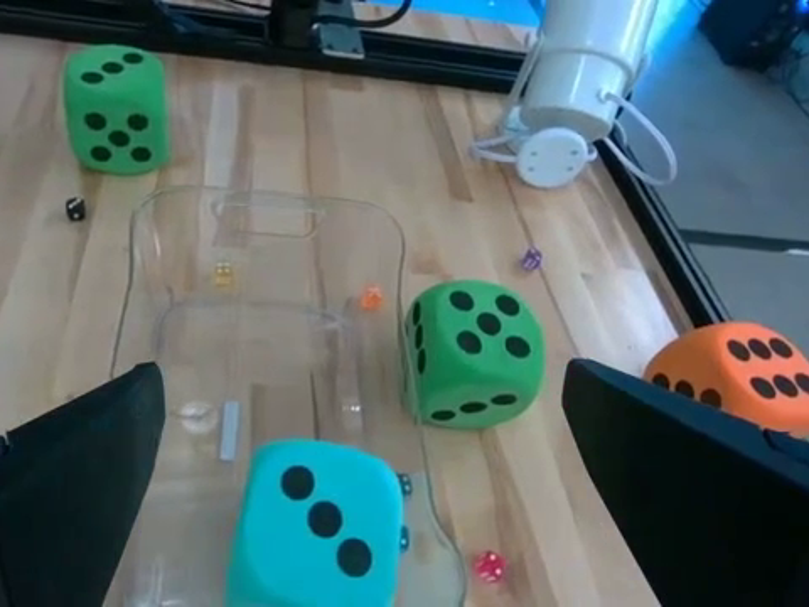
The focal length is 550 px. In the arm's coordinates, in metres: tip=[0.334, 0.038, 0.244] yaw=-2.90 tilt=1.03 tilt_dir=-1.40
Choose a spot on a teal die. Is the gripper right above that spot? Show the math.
Teal die: pixel (317, 538)
Where the gripper would land: (303, 584)
Offset right in the picture ≈ 0.006 m
Offset up in the picture ≈ 0.019 m
Picture right, in the arm's axes = (cos(yaw), sin(yaw)) = (cos(-2.90), sin(-2.90)) = (-0.971, -0.239)
Picture up, in the arm's axes = (-sin(yaw), cos(yaw)) = (0.239, -0.971)
Move = offset right × picture right + offset up × picture up = 0.006 × (-0.971, -0.239) + 0.019 × (0.239, -0.971) = (-0.001, -0.020) m
Target = tip + move = (0.334, 0.038) + (-0.001, -0.020) = (0.333, 0.018) m
Distance to move = √((-0.001)² + (-0.020)²) = 0.02002 m
Lined up (within 0.02 m)? 0.02002 ≥ 0.02, so no
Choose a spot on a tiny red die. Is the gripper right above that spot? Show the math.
Tiny red die: pixel (489, 565)
Where the gripper would land: (303, 584)
Offset right in the picture ≈ 0.120 m
Offset up in the picture ≈ 0.029 m
Picture right, in the arm's axes = (cos(yaw), sin(yaw)) = (cos(-2.90), sin(-2.90)) = (-0.971, -0.239)
Picture up, in the arm's axes = (-sin(yaw), cos(yaw)) = (0.239, -0.971)
Move = offset right × picture right + offset up × picture up = 0.120 × (-0.971, -0.239) + 0.029 × (0.239, -0.971) = (-0.110, -0.057) m
Target = tip + move = (0.334, 0.038) + (-0.110, -0.057) = (0.224, -0.019) m
Distance to move = √((-0.110)² + (-0.057)²) = 0.124 m
Lined up (within 0.02 m)? 0.124 ≥ 0.02, so no
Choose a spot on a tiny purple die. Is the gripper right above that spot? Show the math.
Tiny purple die: pixel (530, 262)
Where the gripper would land: (303, 584)
Offset right in the picture ≈ 0.207 m
Offset up in the picture ≈ 0.292 m
Picture right, in the arm's axes = (cos(yaw), sin(yaw)) = (cos(-2.90), sin(-2.90)) = (-0.971, -0.239)
Picture up, in the arm's axes = (-sin(yaw), cos(yaw)) = (0.239, -0.971)
Move = offset right × picture right + offset up × picture up = 0.207 × (-0.971, -0.239) + 0.292 × (0.239, -0.971) = (-0.131, -0.333) m
Target = tip + move = (0.334, 0.038) + (-0.131, -0.333) = (0.203, -0.295) m
Distance to move = √((-0.131)² + (-0.333)²) = 0.358 m
Lined up (within 0.02 m)? 0.358 ≥ 0.02, so no
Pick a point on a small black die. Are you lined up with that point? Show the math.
Small black die: pixel (73, 204)
Where the gripper would land: (303, 584)
Offset right in the picture ≈ -0.190 m
Offset up in the picture ≈ 0.281 m
Picture right, in the arm's axes = (cos(yaw), sin(yaw)) = (cos(-2.90), sin(-2.90)) = (-0.971, -0.239)
Picture up, in the arm's axes = (-sin(yaw), cos(yaw)) = (0.239, -0.971)
Move = offset right × picture right + offset up × picture up = -0.190 × (-0.971, -0.239) + 0.281 × (0.239, -0.971) = (0.252, -0.227) m
Target = tip + move = (0.334, 0.038) + (0.252, -0.227) = (0.586, -0.189) m
Distance to move = √(0.252² + (-0.227)²) = 0.339 m
Lined up (within 0.02 m)? 0.339 ≥ 0.02, so no
